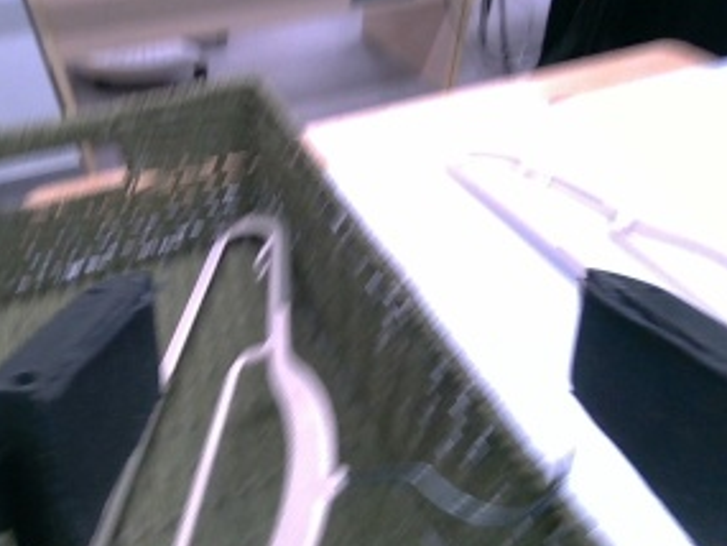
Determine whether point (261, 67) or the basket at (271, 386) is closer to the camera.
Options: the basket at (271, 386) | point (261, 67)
the basket at (271, 386)

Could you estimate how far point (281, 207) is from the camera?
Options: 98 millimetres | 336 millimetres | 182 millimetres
336 millimetres

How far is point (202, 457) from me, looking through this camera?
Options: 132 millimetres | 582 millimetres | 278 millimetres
278 millimetres

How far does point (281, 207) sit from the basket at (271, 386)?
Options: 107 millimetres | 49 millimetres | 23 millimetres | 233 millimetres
107 millimetres

